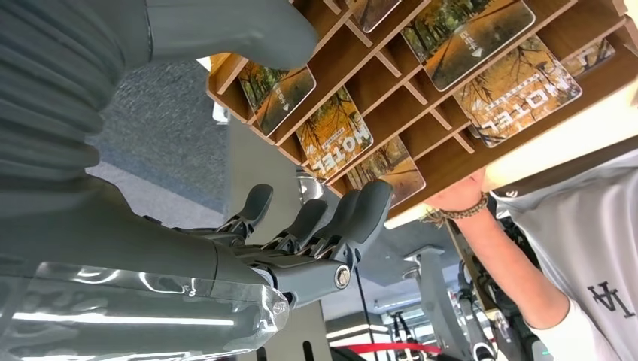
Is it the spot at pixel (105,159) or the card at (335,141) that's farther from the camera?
The spot at pixel (105,159)
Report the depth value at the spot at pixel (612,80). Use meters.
0.166 m
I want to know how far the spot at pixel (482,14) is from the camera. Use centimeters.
16.6 cm
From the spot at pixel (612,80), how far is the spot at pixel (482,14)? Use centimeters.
7.3 cm
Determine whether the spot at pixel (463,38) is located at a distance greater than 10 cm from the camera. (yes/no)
Yes
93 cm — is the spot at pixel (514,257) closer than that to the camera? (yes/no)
Yes
